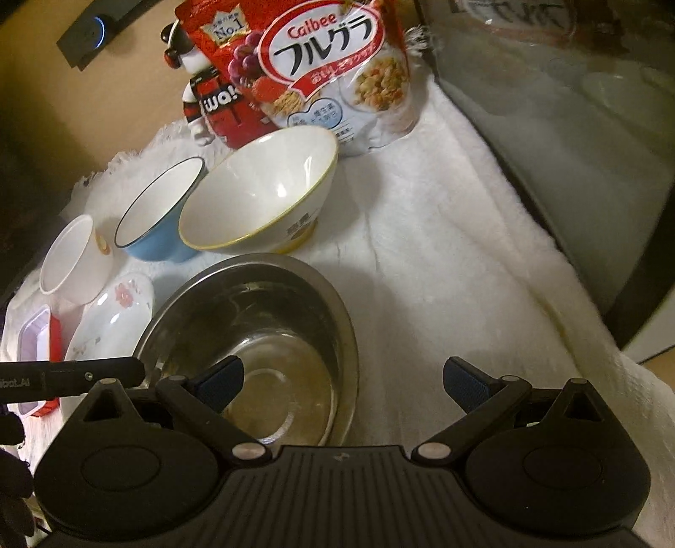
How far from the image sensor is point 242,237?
7.61 inches

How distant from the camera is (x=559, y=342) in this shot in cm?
13.0

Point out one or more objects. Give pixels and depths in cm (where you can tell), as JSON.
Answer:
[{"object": "microwave", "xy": [569, 147], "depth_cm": 11.3}, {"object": "floral plate", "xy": [113, 320], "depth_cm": 30.9}, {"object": "cereal bag", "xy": [329, 71], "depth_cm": 26.9}, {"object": "white cup-shaped bowl", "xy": [71, 261]}, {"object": "steel bowl", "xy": [252, 337], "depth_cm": 20.6}, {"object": "blue bowl", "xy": [160, 219]}]

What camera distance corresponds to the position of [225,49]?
0.242 m

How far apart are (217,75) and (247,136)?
0.085 meters

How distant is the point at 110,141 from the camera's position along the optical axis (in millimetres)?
428

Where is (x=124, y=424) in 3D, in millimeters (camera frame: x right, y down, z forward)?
(-50, 33, 54)

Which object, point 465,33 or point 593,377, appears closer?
point 593,377

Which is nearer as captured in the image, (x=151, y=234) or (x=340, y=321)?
(x=340, y=321)

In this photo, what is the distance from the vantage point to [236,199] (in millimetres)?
301

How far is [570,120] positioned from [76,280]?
53.8 centimetres

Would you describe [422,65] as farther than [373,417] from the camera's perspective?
Yes

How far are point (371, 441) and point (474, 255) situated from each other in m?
0.127

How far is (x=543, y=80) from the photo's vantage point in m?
0.111

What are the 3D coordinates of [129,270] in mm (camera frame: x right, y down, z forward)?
(-330, -17, 411)

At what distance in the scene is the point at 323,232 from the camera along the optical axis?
0.267 metres

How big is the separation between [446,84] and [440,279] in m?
0.241

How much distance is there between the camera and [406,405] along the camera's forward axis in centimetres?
15.2
